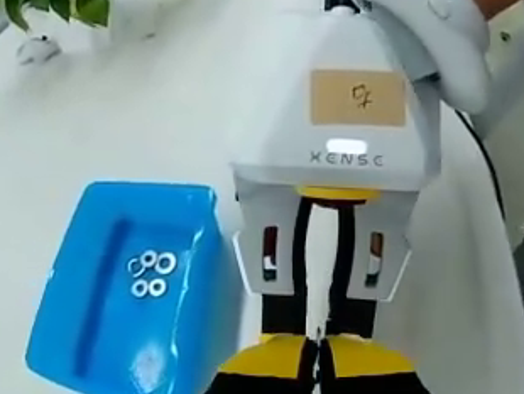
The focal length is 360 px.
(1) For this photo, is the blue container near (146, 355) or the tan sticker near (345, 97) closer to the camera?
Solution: the tan sticker
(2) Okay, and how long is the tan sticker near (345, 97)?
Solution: 2.5 cm
